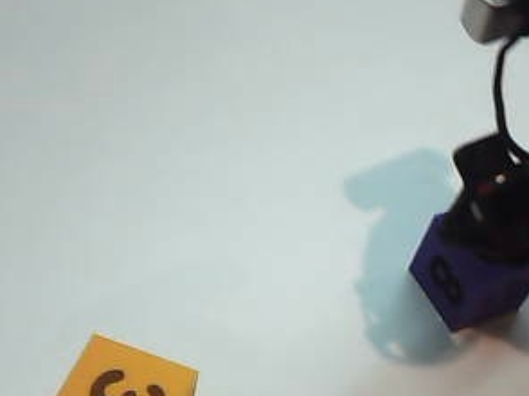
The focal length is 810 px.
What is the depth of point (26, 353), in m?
0.411
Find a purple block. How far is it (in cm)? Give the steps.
Location: (468, 288)
Endpoints: (412, 260), (524, 300)
Size in the image = √((524 − 412)² + (300 − 260)²) = 119 px
Real size ≈ 6.9 cm
Distance from the camera = focal length × real size / size in the image = 810 × 6.9 / 119 = 47.0 cm
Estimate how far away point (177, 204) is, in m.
0.489
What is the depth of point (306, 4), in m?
0.636
